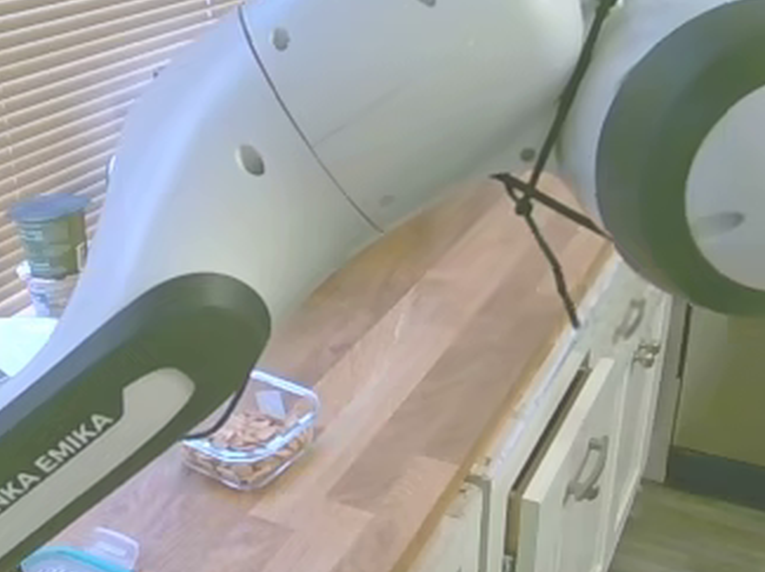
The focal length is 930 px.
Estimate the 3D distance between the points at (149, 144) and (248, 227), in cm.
5.0
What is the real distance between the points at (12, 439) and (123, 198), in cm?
9.6
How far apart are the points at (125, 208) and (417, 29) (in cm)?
12.2
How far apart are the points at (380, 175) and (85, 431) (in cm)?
14.1
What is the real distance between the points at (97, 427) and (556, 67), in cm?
20.8
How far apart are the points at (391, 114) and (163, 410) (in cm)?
13.6
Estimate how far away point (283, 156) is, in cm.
32.9
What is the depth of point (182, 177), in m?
0.334
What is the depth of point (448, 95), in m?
0.320
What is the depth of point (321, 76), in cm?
32.2
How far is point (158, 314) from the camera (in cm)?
32.5
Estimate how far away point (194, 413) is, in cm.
35.2
